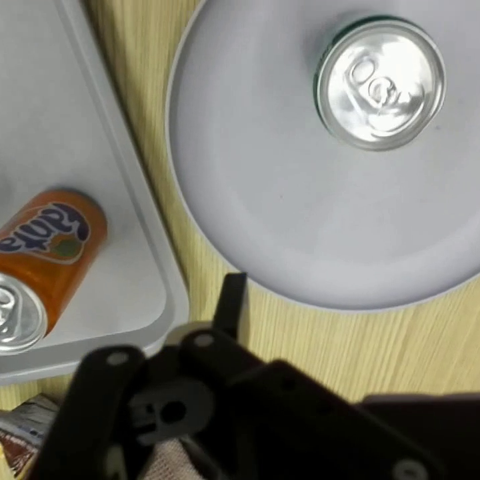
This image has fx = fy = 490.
width of the silver can at (380,72)? [cm] Answer: Approx. 5.4 cm.
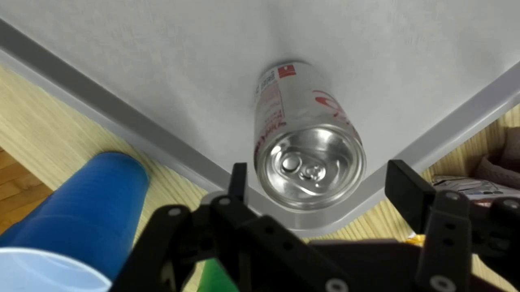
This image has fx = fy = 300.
width of the silvery-white metal can? [cm] Answer: Approx. 4.9 cm.
